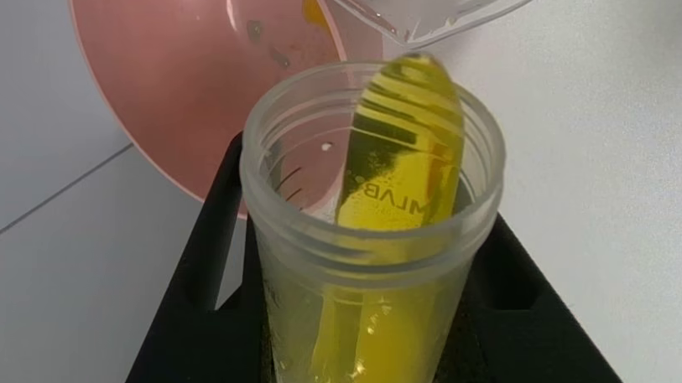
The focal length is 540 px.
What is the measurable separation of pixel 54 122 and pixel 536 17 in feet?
0.959

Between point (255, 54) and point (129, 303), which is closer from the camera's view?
point (255, 54)

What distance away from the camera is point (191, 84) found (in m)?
0.280

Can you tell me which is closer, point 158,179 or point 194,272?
point 194,272

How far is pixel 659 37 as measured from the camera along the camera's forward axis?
20.2cm

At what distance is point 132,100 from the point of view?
0.265 metres

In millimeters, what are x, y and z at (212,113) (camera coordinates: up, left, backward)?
(42, 69, -282)

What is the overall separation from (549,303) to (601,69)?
0.168 metres

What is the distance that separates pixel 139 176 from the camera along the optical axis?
17.87 inches

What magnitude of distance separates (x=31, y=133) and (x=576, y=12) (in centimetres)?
31.0

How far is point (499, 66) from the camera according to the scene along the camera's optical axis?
0.789ft

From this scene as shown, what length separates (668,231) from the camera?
243 millimetres

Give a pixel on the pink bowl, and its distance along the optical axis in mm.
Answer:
(182, 49), 273 mm

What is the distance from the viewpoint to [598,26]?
21.0 centimetres

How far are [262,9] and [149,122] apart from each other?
0.081 metres

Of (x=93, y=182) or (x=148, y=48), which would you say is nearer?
(x=148, y=48)

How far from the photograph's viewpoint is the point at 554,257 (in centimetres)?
28.4

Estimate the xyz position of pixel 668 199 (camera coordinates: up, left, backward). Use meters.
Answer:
(-0.003, -0.135, -0.235)
